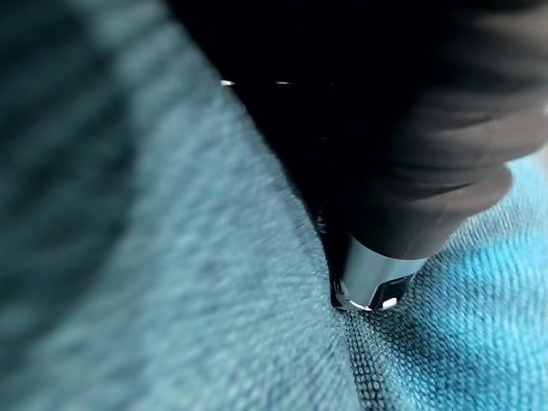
the spot at (449,322) rearward offset from the spot at (59,388): 4.4cm.
the spot at (505,301) rearward offset from the spot at (530,29): 3.9cm.
the spot at (431,284) or the spot at (387,199) farther away: The spot at (431,284).
camera-to-spot at (458,329) distance: 7.5cm.
